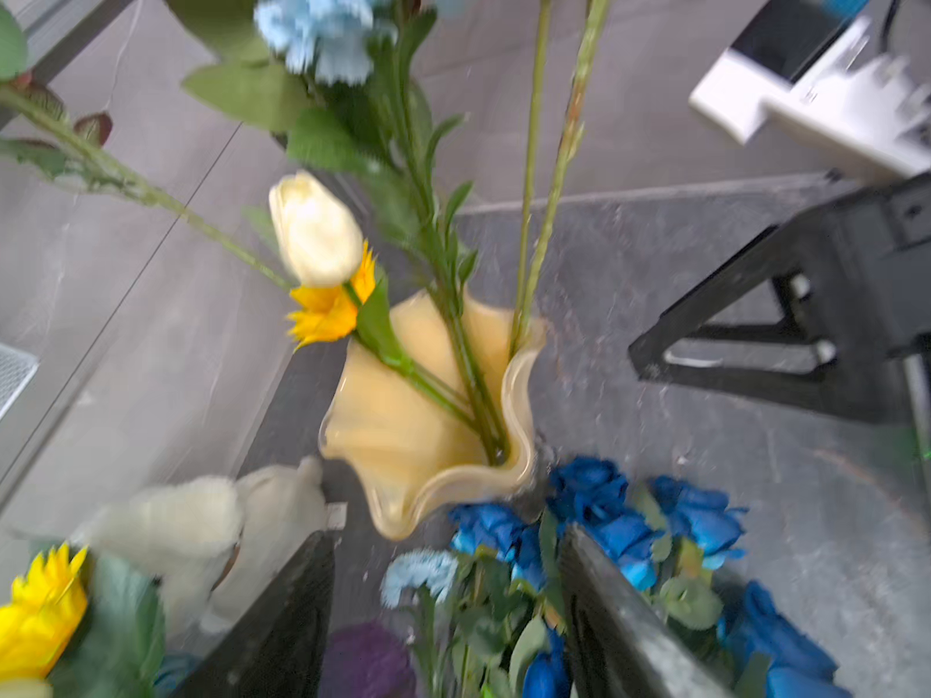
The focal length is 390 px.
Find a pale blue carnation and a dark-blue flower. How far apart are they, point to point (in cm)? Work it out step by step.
Pale blue carnation: pixel (420, 568), depth ≈ 35.2 cm
Dark-blue flower: pixel (703, 519), depth ≈ 29.0 cm
Gap in the image plane ≈ 22.5 cm
Depth gap = 35.2 - 29.0 = 6.2 cm
Total distance = sqrt(gap in the image plane^2 + depth gap^2) = sqrt(22.5^2 + 6.2^2) = 23.3 cm
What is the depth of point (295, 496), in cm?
43.1
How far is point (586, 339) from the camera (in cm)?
44.9
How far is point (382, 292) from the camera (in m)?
0.231
